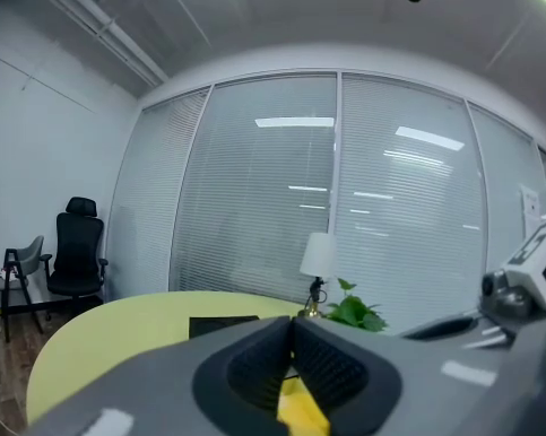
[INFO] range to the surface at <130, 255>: 1.269 m
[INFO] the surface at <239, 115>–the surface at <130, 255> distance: 1.490 m
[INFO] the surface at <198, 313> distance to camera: 0.575 m
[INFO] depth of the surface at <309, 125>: 1.047 m
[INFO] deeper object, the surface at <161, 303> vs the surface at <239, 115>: The surface at <239, 115>
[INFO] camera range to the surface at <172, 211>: 1.199 m
